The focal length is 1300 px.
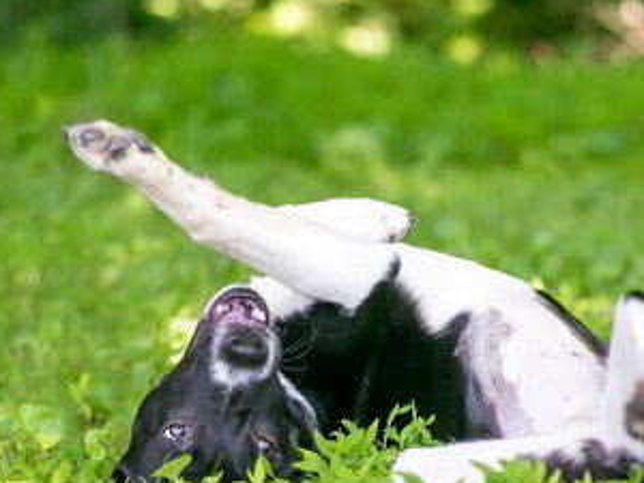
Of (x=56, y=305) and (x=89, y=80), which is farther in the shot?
(x=89, y=80)

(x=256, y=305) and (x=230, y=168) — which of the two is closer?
(x=256, y=305)

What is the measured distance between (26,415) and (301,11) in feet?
36.8

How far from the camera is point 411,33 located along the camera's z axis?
13.9 m

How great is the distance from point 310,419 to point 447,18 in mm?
11266

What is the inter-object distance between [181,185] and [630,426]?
3.03ft

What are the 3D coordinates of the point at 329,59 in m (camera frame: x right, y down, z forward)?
(0.05, -1.21, 8.65)

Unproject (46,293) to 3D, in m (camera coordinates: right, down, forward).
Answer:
(-0.95, 0.18, 4.48)

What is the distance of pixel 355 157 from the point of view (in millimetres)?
7373

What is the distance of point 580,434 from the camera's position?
2.36m

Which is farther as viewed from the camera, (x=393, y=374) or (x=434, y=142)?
(x=434, y=142)

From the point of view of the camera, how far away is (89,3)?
9.64m

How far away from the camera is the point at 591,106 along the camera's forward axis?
8015mm

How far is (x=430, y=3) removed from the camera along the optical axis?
13762mm

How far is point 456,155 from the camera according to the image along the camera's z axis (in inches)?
302

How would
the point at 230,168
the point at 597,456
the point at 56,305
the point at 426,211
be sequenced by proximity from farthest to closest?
the point at 230,168 > the point at 426,211 > the point at 56,305 > the point at 597,456

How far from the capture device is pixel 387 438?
2.62m

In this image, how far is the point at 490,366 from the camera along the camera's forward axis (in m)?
2.51

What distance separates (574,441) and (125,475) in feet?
2.83

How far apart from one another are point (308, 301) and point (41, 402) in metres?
1.01

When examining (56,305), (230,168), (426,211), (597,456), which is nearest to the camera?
(597,456)

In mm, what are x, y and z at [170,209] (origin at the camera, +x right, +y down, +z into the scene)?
(-290, -62, 2490)

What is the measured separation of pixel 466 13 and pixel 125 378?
10.9 meters
